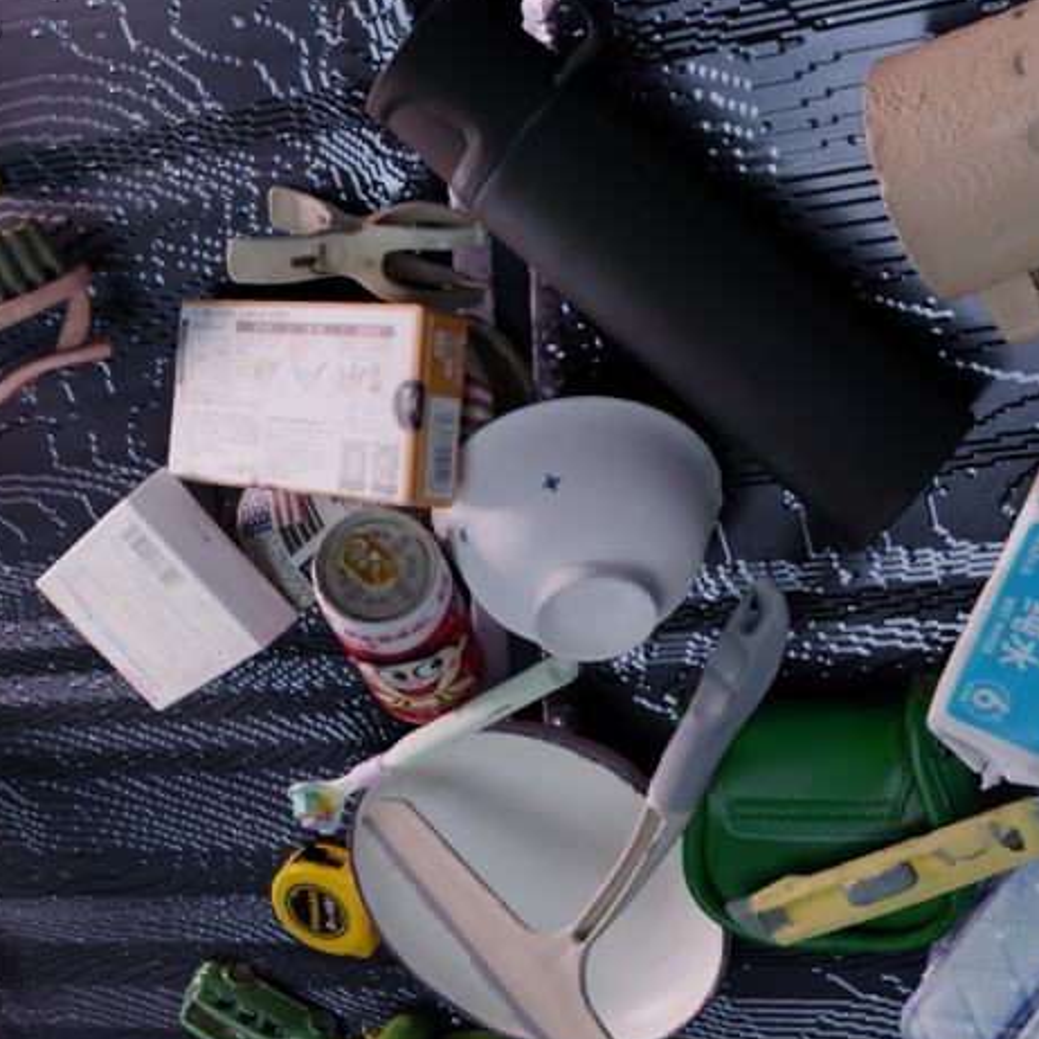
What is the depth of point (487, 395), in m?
0.82
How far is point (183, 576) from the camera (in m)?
0.92
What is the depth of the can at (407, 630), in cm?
86.3
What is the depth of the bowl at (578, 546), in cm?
81.8
